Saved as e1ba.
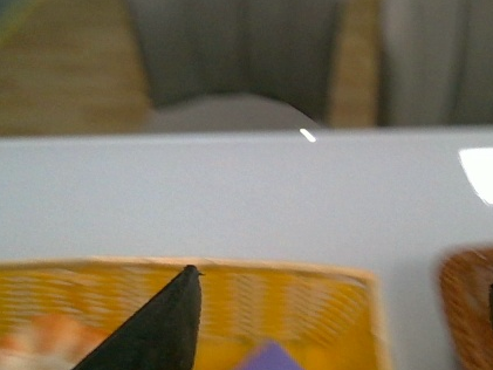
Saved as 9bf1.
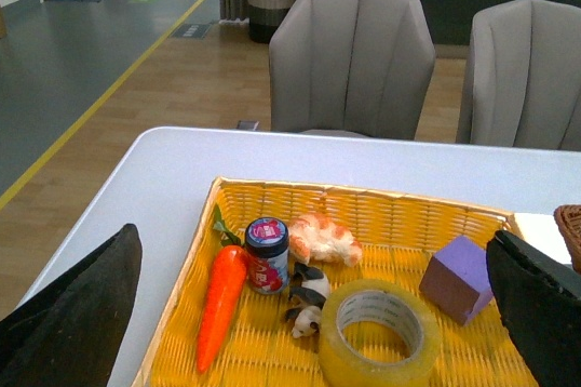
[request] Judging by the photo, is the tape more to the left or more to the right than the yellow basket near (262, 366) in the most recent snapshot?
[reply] right
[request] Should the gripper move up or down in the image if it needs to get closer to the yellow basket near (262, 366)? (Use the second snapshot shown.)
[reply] down
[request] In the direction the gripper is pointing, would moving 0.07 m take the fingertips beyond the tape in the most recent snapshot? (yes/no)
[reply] no
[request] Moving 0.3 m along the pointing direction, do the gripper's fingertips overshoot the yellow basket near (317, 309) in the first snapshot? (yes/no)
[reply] yes
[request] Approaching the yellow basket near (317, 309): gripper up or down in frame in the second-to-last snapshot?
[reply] down
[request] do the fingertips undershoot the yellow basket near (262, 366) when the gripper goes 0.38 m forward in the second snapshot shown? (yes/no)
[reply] no
